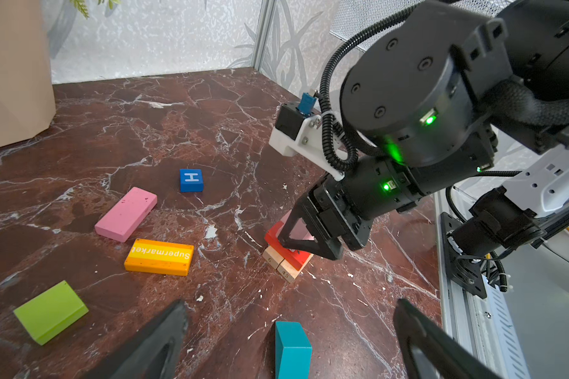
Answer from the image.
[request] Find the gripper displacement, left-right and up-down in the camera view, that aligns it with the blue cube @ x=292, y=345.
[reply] 0.4 centimeters right, 12.6 centimeters down
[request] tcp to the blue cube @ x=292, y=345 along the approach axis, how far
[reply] 5.6 centimeters
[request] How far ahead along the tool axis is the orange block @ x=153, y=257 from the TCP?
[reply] 10.8 centimeters
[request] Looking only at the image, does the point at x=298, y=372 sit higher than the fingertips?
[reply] no
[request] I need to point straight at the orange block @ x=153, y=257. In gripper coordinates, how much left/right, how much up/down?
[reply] 14.0 centimeters left, 7.1 centimeters down
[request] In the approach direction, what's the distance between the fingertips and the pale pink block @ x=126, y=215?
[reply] 14.2 centimeters
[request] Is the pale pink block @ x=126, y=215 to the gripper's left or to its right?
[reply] left
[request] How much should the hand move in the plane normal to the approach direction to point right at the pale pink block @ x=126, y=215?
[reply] 18.2 centimeters left, 4.4 centimeters down
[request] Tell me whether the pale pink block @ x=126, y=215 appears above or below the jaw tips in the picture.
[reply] above
